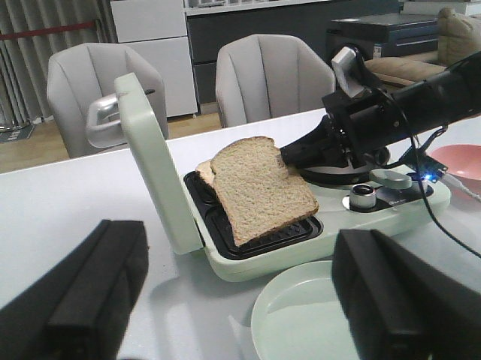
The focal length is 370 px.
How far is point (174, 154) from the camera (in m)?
0.846
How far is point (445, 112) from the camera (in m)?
0.381
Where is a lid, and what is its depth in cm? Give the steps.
Pixel: (140, 127)
Opposite edges: (140, 170), (171, 158)
Apparent span = √((171 - 140)² + (170 - 158)²) = 33 px
True span ≈ 3.1 cm
Distance from the camera = focal length × true span / apparent span = 370 × 3.1 / 33 = 34.8 cm
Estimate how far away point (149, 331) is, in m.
0.412
